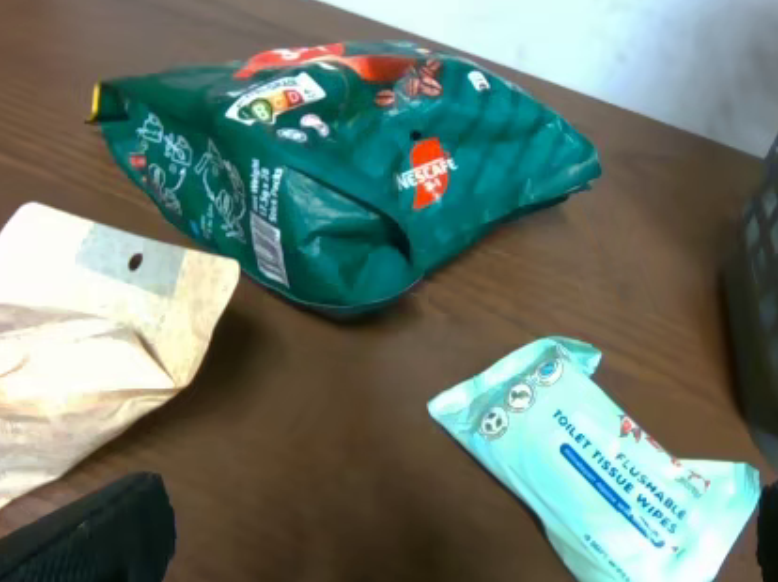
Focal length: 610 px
[request] how much sideways and how much vertical for the gripper to target the green Nescafe bag seen at [335, 158]
Roughly is fine. Reply in plain English.
[reply] Move the gripper 2 inches to the left and 0 inches up.
[request] How should I move — left/right, up/down — so the gripper aims at the light blue wipes packet seen at [643, 513]? Roughly is fine. Reply in plain English.
[reply] Shift 3 inches to the right and 4 inches down.
[request] Sideways, where's the beige pouch seen at [21, 367] compared to the fingertips? Roughly is fine. Reply in plain English.
[reply] From here, 5 inches to the left.
[request] What's the remaining forward stroke to the light blue wipes packet seen at [643, 513]? Roughly is fine. Reply in plain English.
[reply] Roughly 4 inches.
[request] if the hand moves 2 inches straight ahead, does it still fall short of the beige pouch seen at [21, 367]
Return a boolean.
[reply] True
[request] Tell me the distance between the camera and the green Nescafe bag seen at [335, 158]. Roughly is fine. Reply in plain English.
[reply] 11 inches from the camera.
